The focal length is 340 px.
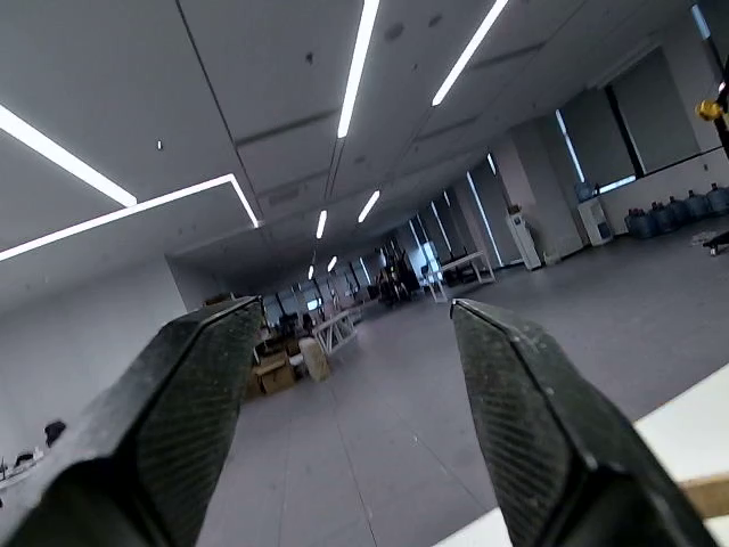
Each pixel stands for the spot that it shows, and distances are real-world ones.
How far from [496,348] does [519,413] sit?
0.01 m

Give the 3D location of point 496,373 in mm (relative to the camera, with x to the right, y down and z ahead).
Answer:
(28, 17, 73)

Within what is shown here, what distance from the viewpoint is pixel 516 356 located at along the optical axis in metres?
0.07

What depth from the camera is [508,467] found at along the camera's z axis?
0.07 m

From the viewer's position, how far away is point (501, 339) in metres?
0.07

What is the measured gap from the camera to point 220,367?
0.250 ft

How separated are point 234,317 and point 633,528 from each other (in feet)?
0.27

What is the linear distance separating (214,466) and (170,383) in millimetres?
25

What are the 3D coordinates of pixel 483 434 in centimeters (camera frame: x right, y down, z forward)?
(2.8, 3.4, 8.1)

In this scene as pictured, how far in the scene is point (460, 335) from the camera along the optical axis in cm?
9.4

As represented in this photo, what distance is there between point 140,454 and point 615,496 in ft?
0.22

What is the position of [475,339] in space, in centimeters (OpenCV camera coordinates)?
(2.7, 1.2, 8.4)

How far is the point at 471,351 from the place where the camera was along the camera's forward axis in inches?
3.45

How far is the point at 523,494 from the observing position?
0.06 m

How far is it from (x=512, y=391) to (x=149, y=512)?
0.215ft

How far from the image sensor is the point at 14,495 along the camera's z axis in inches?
1.64

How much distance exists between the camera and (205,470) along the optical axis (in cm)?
6.9

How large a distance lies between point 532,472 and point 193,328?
0.228 ft
